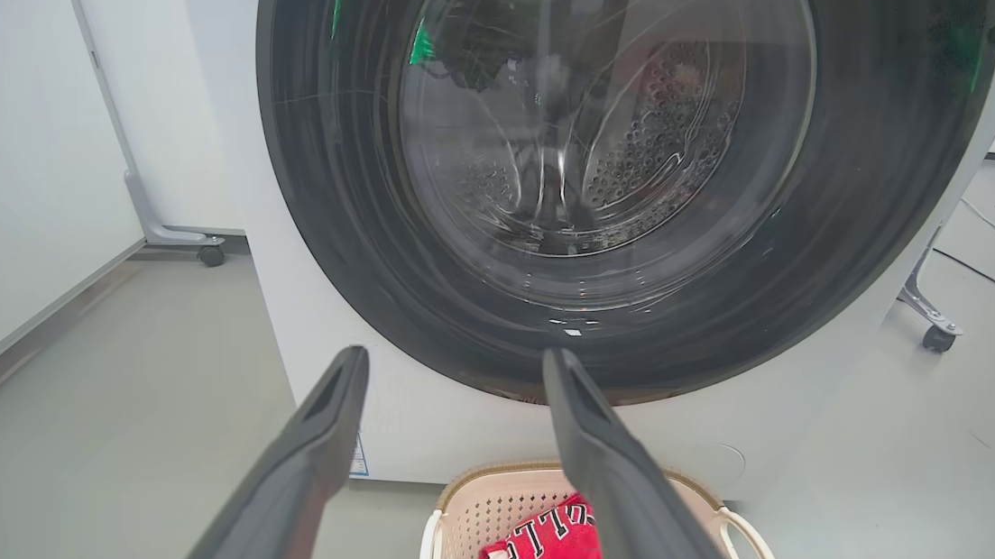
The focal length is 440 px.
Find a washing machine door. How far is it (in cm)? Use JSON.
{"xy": [320, 206], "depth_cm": 33.4}
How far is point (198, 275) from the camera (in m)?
1.026
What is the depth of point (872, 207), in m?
0.287
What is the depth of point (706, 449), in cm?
49.0
